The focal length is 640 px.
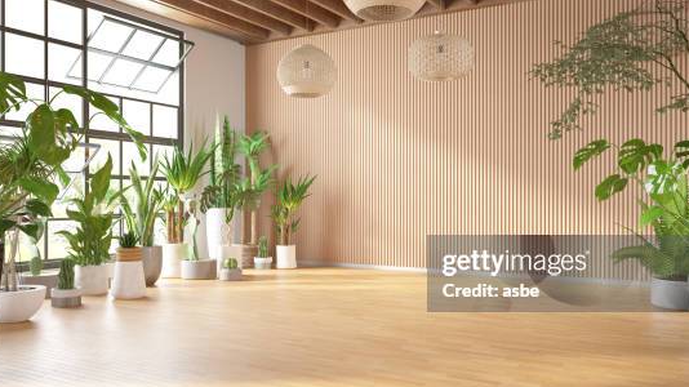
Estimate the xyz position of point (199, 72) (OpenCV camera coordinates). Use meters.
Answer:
(-2.18, -1.81, 9.63)

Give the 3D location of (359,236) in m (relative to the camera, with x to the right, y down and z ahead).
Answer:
(0.22, 0.65, 9.54)

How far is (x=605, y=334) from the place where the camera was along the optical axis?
457 cm

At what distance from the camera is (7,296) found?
504cm

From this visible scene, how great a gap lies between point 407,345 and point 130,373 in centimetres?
174

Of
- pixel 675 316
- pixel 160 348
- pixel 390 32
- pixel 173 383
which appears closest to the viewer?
pixel 173 383

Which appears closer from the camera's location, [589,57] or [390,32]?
[589,57]

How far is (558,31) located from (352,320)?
4.93 m

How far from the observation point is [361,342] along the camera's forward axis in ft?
14.1

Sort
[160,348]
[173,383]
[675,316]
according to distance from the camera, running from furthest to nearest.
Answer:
[675,316] > [160,348] > [173,383]

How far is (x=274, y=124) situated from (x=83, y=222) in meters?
4.47

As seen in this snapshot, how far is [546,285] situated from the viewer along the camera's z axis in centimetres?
742

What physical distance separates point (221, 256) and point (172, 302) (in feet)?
9.00

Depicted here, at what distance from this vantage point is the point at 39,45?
293 inches

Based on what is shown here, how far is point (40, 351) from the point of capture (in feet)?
13.4

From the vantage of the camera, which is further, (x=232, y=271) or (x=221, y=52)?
(x=221, y=52)

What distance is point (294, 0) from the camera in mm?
8831

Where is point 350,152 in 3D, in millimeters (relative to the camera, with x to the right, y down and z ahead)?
(89, -615, 9640)

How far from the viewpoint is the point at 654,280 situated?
5843 millimetres

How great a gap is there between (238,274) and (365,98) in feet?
10.8

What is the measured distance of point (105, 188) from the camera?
6492mm

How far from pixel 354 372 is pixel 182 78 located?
6.87 metres

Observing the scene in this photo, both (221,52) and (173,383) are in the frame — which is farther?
(221,52)
